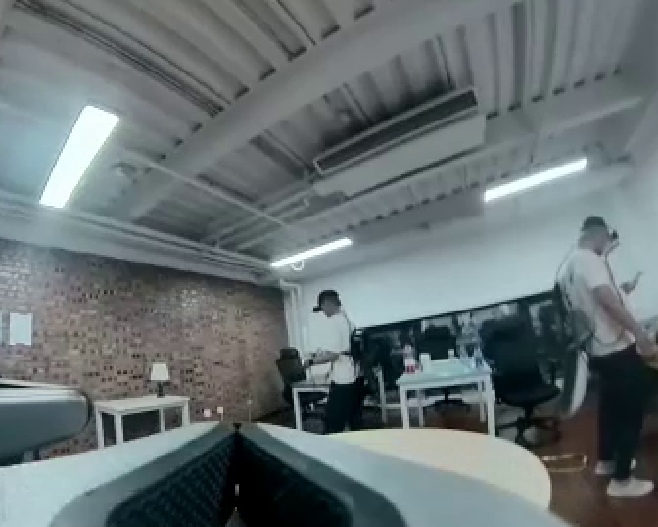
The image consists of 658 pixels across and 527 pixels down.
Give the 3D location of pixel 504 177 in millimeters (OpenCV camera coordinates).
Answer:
(2643, -1250, 4287)

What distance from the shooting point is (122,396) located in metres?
2.392

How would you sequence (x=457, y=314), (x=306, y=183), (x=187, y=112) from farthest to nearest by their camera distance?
(x=457, y=314) > (x=306, y=183) > (x=187, y=112)

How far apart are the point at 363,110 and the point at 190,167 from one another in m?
1.560

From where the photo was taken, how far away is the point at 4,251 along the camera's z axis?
1.634 m

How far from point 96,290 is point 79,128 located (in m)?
2.064

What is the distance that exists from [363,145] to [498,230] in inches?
113.09

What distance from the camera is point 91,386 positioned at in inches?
83.21

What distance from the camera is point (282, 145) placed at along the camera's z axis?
2.693 m

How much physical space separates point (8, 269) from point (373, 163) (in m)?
3.523

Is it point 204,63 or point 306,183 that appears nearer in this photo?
point 204,63

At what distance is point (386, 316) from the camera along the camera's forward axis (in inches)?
193.77

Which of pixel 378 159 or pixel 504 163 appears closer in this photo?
pixel 378 159

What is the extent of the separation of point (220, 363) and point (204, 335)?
0.477 m

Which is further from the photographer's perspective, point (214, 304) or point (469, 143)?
point (214, 304)

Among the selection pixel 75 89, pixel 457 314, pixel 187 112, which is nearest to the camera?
pixel 75 89

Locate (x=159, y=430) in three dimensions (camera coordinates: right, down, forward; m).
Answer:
(-1.810, 1.925, 2.667)

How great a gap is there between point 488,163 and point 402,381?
297.2 centimetres

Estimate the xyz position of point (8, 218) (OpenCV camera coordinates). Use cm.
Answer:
(-287.9, -46.9, 167.5)

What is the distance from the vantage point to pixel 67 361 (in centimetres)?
196.8

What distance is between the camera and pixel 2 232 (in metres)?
1.611

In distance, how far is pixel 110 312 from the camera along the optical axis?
2528 millimetres

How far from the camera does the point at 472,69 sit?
87.15 inches
